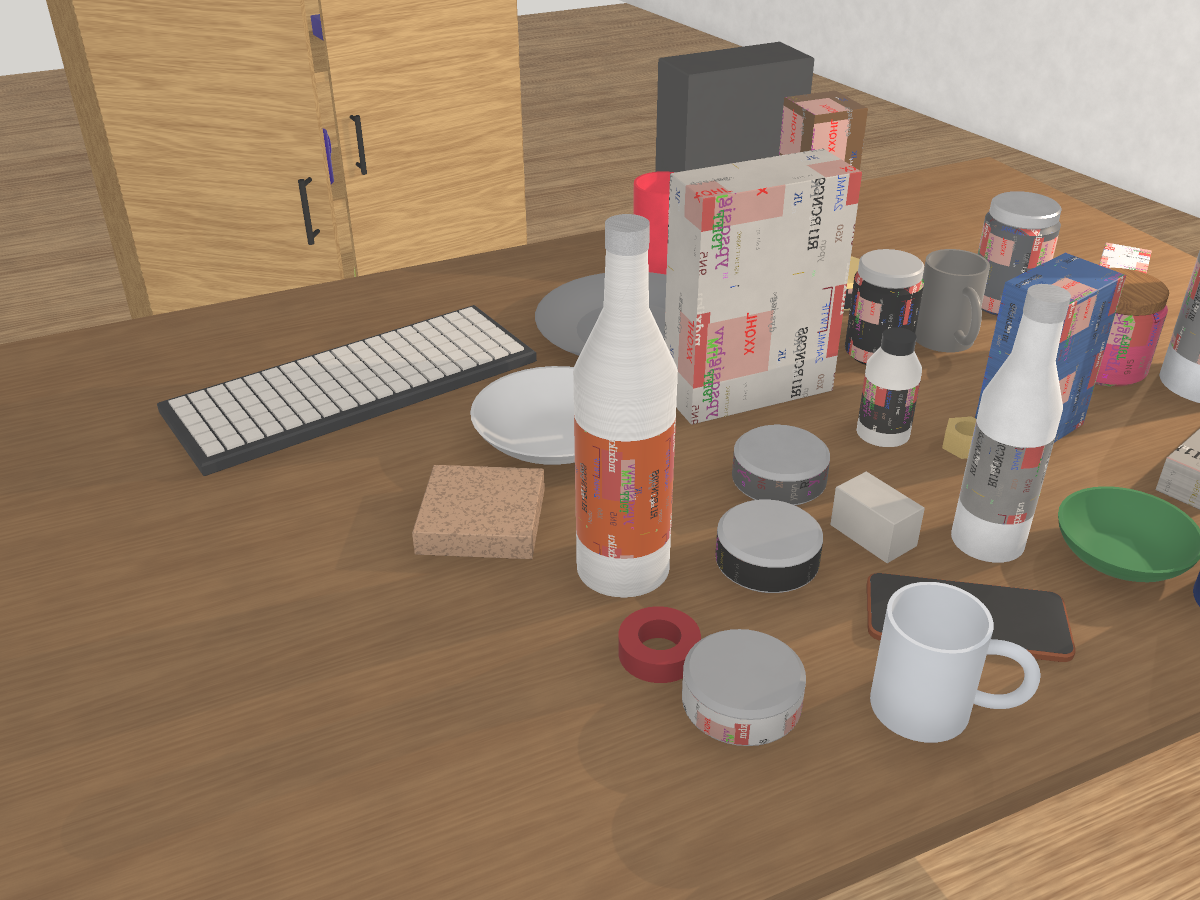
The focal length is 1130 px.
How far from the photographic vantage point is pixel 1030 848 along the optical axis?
1606 millimetres

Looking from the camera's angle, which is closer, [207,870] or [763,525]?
[207,870]

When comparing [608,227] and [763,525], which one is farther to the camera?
[763,525]

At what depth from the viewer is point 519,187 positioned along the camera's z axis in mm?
2420

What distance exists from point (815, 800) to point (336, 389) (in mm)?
629

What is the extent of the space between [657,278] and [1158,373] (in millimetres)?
545

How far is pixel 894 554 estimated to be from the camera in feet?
3.057

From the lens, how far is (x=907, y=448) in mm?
1068

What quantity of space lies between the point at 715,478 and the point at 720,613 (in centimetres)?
17.8

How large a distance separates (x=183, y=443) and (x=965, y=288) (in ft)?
2.593

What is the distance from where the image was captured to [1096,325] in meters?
1.015

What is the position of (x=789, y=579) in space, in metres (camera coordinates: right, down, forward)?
(0.149, 0.102, 0.891)

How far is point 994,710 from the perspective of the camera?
31.57 inches

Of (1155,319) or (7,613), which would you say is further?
(1155,319)

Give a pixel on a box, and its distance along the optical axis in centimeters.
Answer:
[877,516], 92.0 centimeters

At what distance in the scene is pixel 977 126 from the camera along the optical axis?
399.4cm

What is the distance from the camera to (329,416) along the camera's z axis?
109.0cm

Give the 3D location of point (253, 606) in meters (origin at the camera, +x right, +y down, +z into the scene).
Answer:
(-0.272, 0.123, 0.892)
